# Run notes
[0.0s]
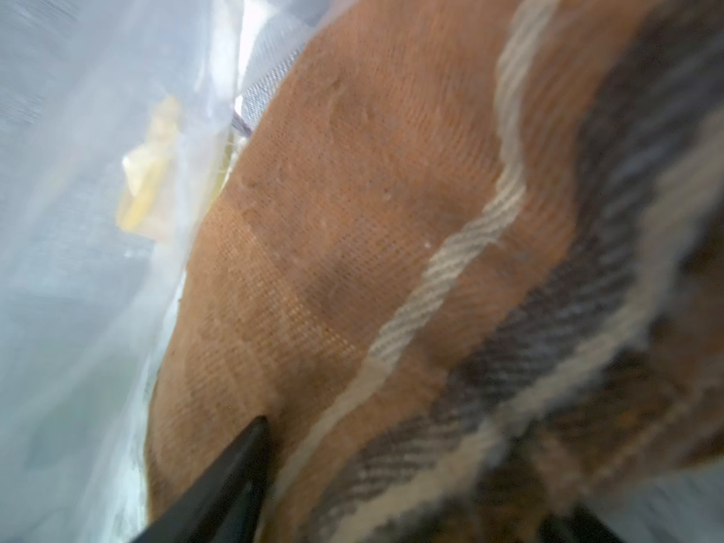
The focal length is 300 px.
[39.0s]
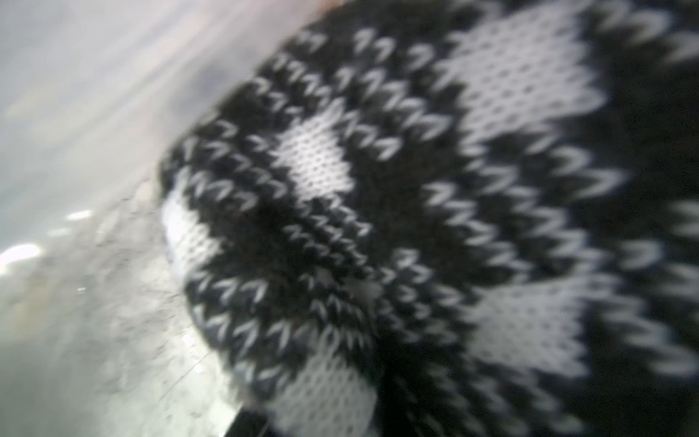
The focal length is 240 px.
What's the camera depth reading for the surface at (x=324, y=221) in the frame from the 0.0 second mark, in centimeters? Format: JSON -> {"answer_cm": 8.8}
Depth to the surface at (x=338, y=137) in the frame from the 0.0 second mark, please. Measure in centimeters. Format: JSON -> {"answer_cm": 8.8}
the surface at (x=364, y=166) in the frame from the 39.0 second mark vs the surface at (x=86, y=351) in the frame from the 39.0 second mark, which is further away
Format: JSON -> {"answer": "surface at (x=86, y=351) in the frame from the 39.0 second mark"}
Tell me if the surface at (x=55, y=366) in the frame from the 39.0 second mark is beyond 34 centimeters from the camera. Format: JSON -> {"answer": false}
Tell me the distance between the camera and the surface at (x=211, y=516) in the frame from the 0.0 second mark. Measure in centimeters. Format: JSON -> {"answer_cm": 6.6}
